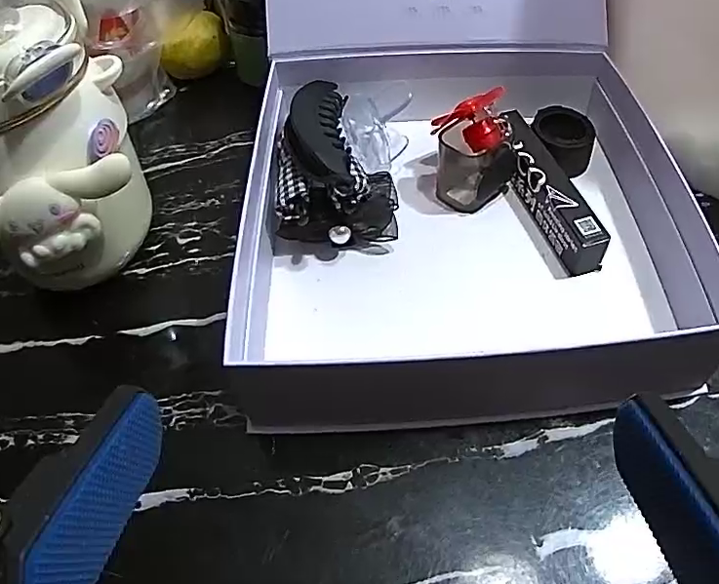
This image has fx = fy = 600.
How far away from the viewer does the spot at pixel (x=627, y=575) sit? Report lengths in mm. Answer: I'd estimate 213 mm.
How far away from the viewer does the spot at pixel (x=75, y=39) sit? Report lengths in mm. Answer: I'd estimate 244 mm.
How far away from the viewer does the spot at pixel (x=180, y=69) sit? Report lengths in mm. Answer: I'd estimate 427 mm.
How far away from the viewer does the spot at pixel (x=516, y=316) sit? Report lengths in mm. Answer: I'd estimate 295 mm.
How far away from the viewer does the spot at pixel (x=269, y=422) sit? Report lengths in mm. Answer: I'd estimate 262 mm.
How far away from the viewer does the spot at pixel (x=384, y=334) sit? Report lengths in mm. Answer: I'd estimate 293 mm.
